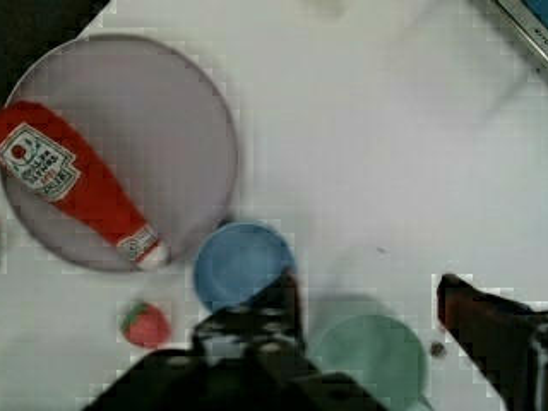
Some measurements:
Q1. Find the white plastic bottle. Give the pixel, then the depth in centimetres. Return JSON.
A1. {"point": null, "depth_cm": null}

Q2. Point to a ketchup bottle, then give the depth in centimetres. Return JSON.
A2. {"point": [72, 184], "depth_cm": 48}

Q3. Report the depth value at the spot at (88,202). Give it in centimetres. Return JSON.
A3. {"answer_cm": 49}

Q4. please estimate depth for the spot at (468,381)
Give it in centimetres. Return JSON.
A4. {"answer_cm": 57}

